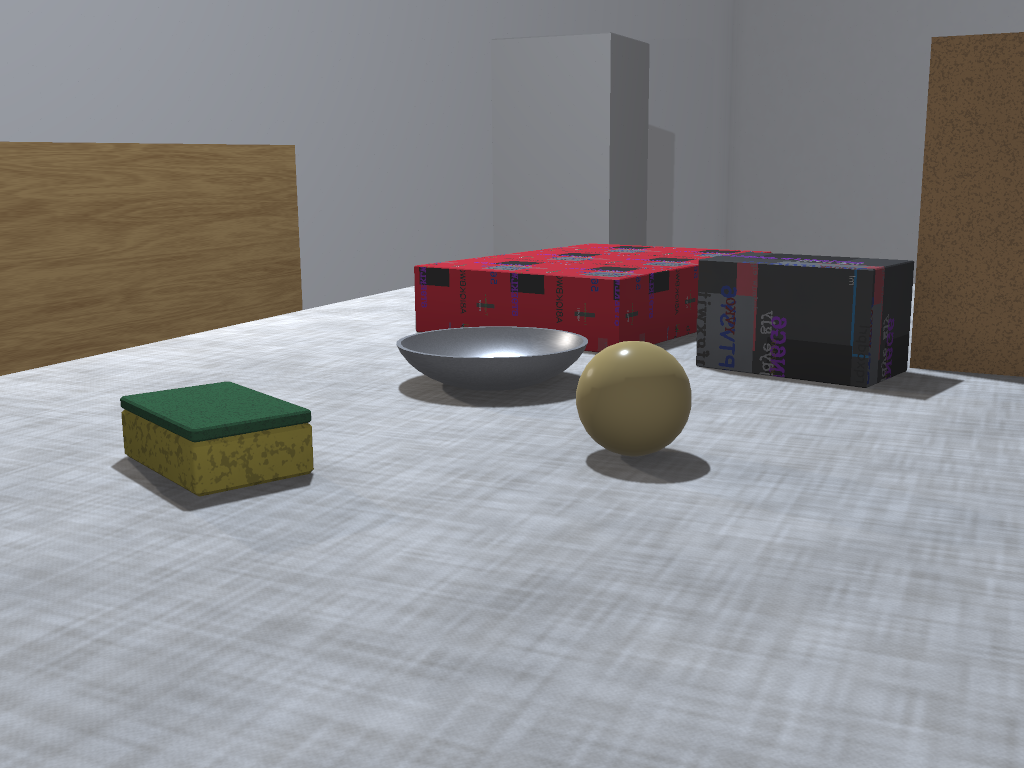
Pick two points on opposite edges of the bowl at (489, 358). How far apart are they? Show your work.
True span ≈ 10.8 cm
Opposite edges: (405, 358), (577, 358)
Apparent span = 577 − 405 = 172 px
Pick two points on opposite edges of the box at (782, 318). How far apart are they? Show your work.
True span ≈ 14.0 cm
Opposite edges: (697, 314), (909, 325)
Apparent span = √((909 − 697)² + (325 − 314)²) = 212 px
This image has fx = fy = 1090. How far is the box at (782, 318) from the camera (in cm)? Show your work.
Distance = focal length × true span ÷ apparent span = 1090 × 14.0 ÷ 212 = 72.0 cm
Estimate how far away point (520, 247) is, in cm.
371.9
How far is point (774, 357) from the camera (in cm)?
72.7
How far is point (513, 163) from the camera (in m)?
3.67
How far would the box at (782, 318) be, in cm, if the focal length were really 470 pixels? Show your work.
Distance = focal length × true span ÷ apparent span = 470 × 14.0 ÷ 212 = 31.0 cm
